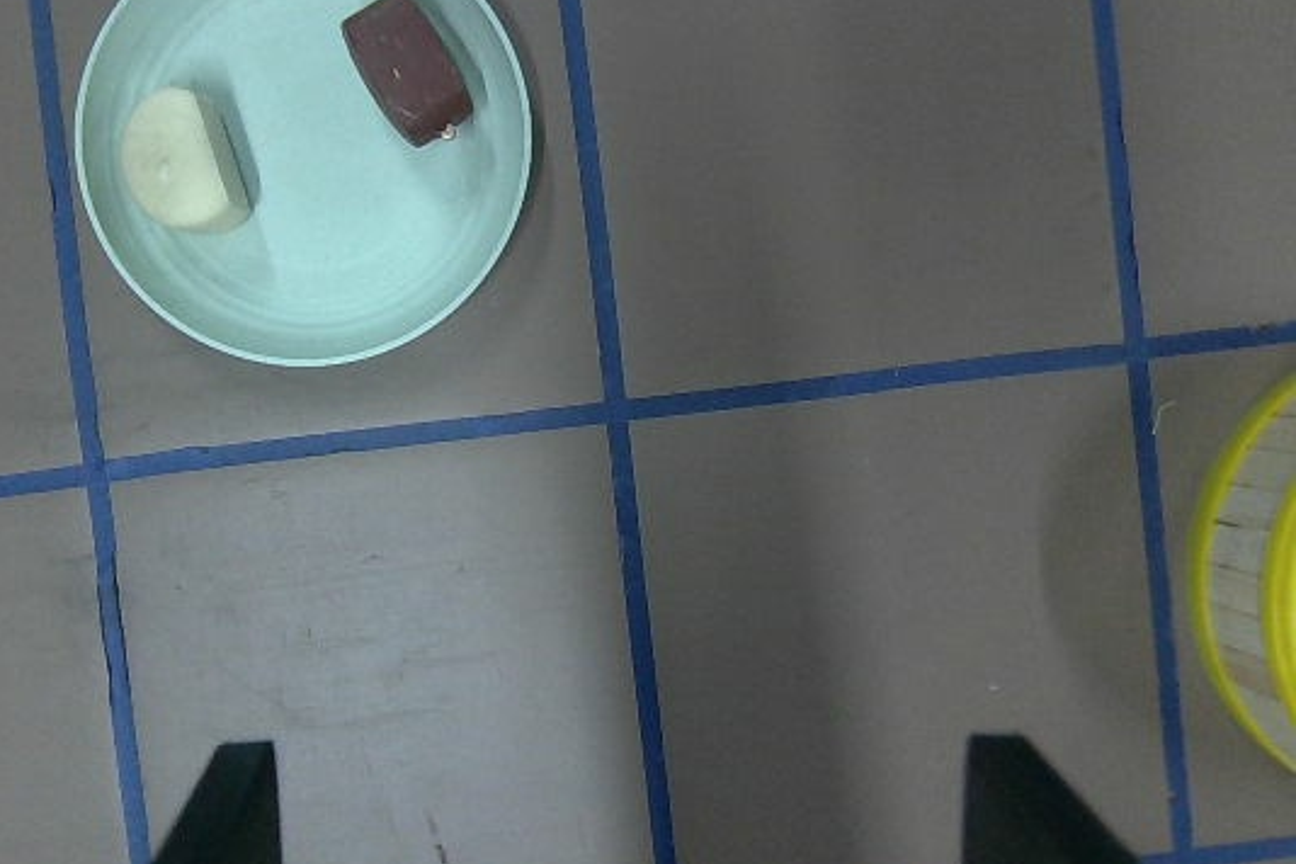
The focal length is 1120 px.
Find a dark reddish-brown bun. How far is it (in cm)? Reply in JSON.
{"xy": [408, 61], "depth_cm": 47.1}
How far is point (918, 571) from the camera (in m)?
0.521
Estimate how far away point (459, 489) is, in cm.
51.9
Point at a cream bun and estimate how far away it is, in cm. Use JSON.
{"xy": [188, 158], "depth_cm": 47.8}
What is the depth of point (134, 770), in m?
0.520
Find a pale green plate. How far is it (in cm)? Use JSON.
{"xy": [328, 285], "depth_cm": 51.4}
